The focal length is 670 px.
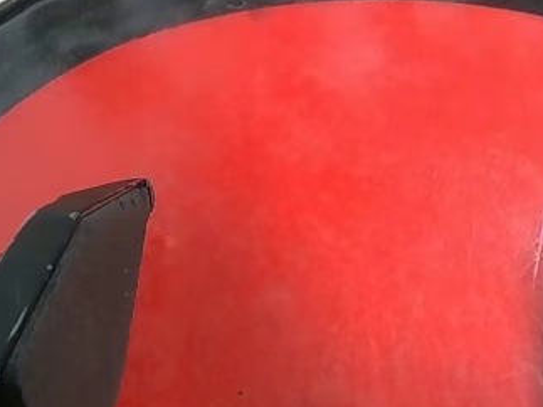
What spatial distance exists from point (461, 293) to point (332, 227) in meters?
0.023

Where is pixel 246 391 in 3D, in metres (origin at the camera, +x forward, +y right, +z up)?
(0.100, -0.003, -0.027)

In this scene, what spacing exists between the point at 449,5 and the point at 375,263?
0.177ft

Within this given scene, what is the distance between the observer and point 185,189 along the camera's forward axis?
0.117 m

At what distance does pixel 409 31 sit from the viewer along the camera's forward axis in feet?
0.407

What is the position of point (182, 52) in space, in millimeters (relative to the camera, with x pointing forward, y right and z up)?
(134, -18, 30)

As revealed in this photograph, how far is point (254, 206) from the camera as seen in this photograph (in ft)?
0.371

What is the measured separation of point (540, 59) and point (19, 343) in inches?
3.83

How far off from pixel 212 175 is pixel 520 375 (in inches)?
2.33

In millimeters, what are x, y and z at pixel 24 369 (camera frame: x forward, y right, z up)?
(64, -23, -15)

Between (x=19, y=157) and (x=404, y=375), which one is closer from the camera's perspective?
(x=404, y=375)

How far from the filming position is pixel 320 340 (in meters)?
0.102

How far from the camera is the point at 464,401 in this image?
0.095 metres

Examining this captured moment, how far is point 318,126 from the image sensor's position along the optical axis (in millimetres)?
119

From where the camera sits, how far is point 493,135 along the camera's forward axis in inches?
4.42

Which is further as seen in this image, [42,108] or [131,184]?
[42,108]

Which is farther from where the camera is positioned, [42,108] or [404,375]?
[42,108]

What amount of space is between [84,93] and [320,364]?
0.072 m

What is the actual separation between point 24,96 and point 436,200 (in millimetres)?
84

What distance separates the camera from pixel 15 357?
6.3cm

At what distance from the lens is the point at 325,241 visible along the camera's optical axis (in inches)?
4.26
